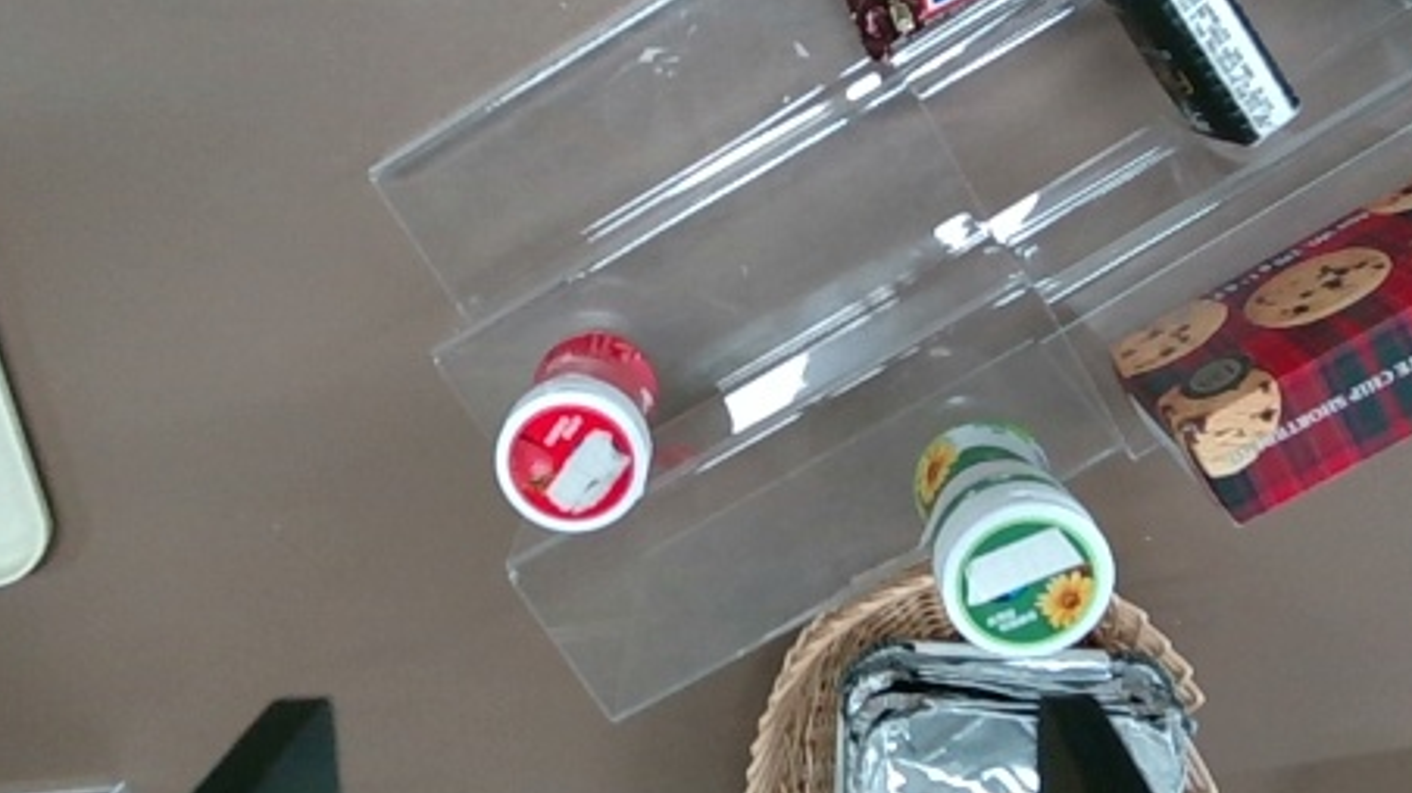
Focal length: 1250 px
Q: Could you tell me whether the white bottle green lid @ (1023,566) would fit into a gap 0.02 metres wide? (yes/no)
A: no
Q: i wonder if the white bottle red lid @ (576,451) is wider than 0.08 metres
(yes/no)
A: no
